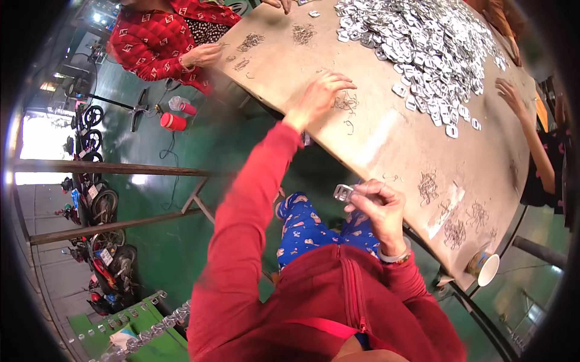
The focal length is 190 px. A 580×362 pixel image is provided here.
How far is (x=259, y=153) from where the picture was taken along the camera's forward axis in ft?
1.060

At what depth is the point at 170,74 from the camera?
0.452 m

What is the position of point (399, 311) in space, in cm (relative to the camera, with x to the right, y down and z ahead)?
(16.0, 19.2, 19.7)

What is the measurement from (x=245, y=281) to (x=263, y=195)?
0.525 feet

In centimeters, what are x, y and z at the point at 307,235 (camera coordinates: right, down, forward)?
(4.2, 15.8, 56.2)

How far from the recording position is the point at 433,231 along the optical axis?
1.163ft

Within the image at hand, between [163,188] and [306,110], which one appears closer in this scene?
[306,110]

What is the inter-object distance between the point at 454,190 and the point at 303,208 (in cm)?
53.3

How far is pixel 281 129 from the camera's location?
329 mm

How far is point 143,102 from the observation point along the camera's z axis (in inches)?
66.21

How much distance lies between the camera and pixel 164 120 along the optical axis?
4.059 ft

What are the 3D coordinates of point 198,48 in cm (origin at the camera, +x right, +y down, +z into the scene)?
(-29.2, -41.4, 39.6)

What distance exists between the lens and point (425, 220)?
0.361 meters

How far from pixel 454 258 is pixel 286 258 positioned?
1.621 ft

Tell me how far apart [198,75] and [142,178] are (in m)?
1.871

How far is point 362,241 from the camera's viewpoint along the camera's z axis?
1.715 feet

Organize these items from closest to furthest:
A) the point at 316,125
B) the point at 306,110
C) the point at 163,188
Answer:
the point at 306,110 < the point at 316,125 < the point at 163,188

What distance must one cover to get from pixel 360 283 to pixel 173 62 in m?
0.779

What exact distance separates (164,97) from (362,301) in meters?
2.352

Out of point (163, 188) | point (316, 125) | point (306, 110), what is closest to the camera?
point (306, 110)

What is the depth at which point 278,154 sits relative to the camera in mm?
328
